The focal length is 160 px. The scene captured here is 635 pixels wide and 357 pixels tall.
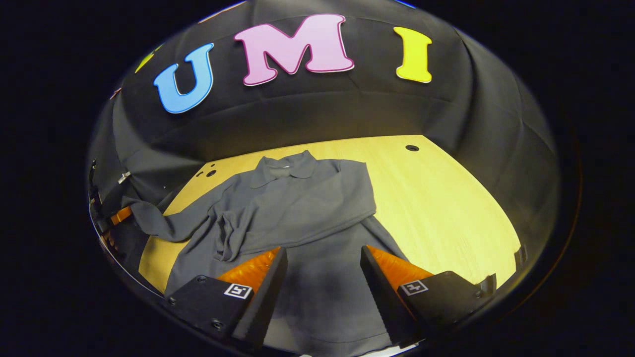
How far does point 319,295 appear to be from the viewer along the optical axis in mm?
189

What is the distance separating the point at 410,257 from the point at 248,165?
0.610 metres

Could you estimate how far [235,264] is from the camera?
0.245 m

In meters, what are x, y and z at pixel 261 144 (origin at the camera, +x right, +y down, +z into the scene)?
(-0.240, -0.186, 0.619)

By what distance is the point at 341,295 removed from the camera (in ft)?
0.604

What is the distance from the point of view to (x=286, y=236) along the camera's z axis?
287 mm

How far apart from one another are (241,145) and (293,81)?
369 millimetres

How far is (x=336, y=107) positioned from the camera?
0.508 meters

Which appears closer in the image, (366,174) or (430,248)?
(430,248)

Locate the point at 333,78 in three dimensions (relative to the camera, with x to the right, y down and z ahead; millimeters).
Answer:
(49, -385, 408)

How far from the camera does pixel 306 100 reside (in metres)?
0.474

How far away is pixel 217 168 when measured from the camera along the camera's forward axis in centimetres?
62.0

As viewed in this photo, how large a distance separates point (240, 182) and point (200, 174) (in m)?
0.335

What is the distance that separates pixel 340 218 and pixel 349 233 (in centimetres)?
3.9

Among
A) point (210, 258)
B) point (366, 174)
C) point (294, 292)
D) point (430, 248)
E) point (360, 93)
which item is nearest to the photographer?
point (294, 292)

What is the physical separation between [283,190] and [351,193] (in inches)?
7.16

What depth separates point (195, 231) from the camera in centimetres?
31.7

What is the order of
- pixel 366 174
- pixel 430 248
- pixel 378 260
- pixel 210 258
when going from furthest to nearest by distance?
1. pixel 366 174
2. pixel 210 258
3. pixel 430 248
4. pixel 378 260

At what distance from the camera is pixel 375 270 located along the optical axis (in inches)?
3.77

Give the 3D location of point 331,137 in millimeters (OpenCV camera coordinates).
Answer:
(53, -210, 621)

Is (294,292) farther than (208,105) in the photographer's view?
No

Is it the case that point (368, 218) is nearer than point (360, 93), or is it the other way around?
point (368, 218)

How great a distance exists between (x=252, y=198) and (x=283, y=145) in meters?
0.324
